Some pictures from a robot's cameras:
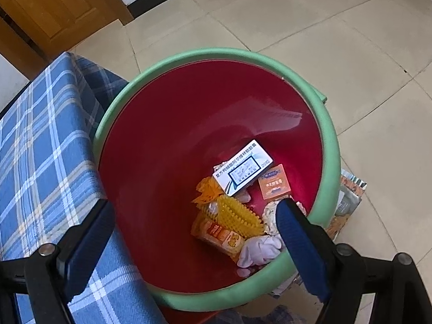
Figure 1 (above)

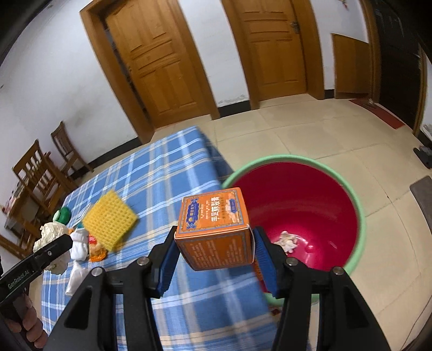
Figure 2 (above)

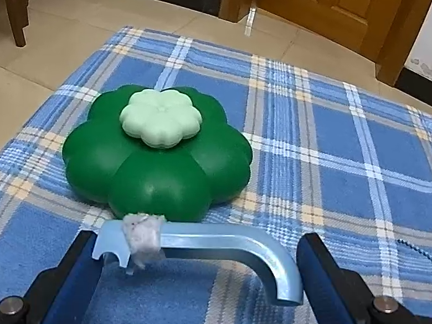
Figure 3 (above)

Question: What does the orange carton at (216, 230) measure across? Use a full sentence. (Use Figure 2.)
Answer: In reality, the orange carton at (216, 230) is 47 mm wide.

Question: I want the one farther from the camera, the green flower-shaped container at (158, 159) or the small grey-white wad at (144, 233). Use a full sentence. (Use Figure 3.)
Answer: Between the green flower-shaped container at (158, 159) and the small grey-white wad at (144, 233), the object deeper in the scene is the green flower-shaped container.

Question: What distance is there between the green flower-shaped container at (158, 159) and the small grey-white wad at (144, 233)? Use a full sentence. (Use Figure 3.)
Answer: The Euclidean distance from the green flower-shaped container at (158, 159) to the small grey-white wad at (144, 233) measures 50 mm.

